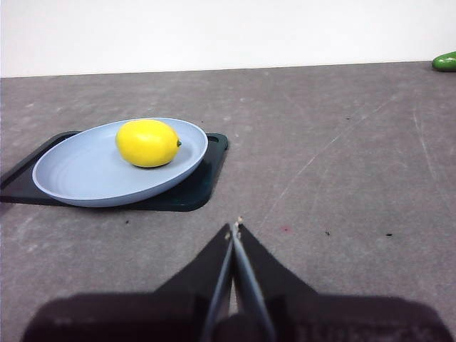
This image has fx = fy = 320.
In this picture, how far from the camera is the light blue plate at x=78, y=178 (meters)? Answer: 0.383 meters
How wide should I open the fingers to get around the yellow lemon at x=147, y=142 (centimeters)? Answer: 7.3 centimeters
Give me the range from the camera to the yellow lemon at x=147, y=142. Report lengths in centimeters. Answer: 36.0 centimeters
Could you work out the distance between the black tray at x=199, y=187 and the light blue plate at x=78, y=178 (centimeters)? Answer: 14.8 centimeters
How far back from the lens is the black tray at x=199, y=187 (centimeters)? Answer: 36.1 centimeters
